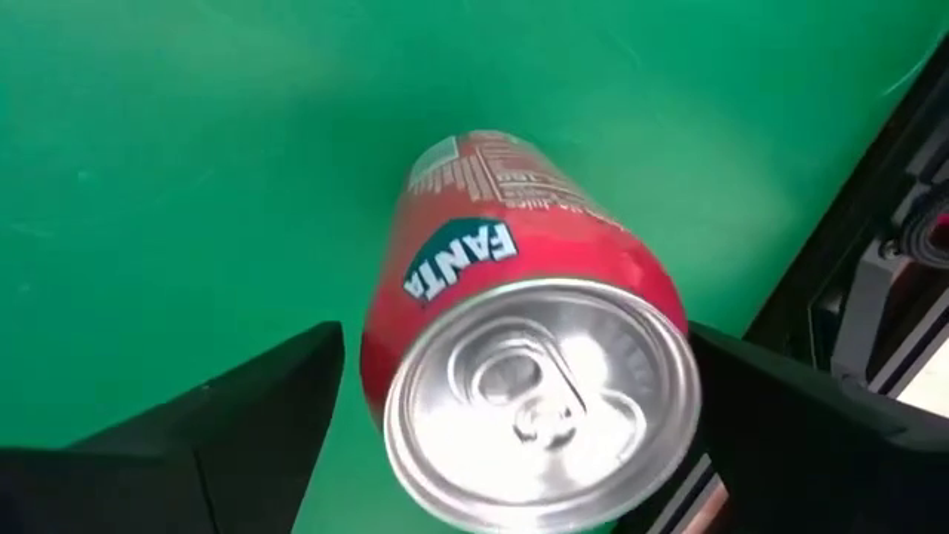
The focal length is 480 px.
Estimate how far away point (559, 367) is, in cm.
8.4
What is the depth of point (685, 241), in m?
0.205
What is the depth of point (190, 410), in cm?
6.5
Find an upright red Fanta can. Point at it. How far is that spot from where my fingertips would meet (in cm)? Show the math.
Where the fingertips would meet: at (517, 344), depth ≈ 10.9 cm
Upright red Fanta can: at (519, 258), depth ≈ 7.9 cm
Forward = object depth − fingertip depth = 7.9 − 10.9 = -3.0 cm
Right of the fingertips ≈ -0.3 cm
Down from the fingertips ≈ -1.9 cm
Distance = √(forward² + right² + down²) = √((-3.0)² + (-0.3)² + (-1.9)²) = 3.6 cm
